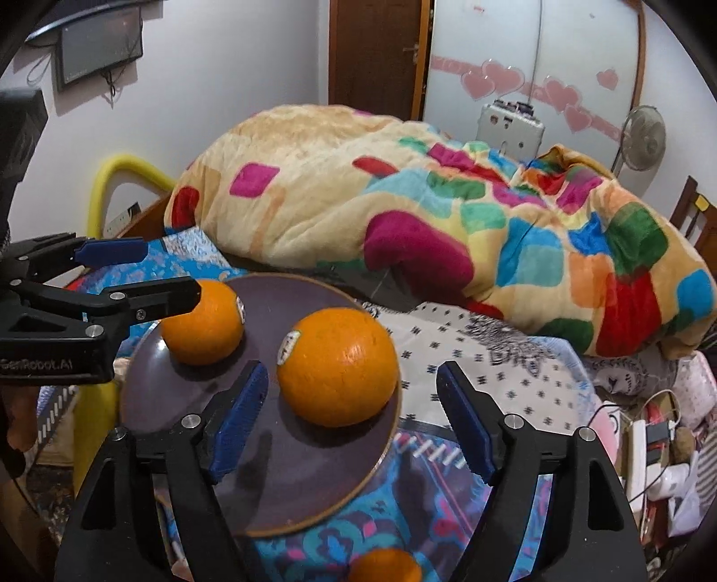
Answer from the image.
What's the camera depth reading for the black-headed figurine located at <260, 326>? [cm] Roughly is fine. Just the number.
Can't see any black-headed figurine
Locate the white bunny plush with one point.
Not in the image
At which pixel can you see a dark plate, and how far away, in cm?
<299, 474>, 13 centimetres
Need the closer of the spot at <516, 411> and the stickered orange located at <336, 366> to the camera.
stickered orange located at <336, 366>
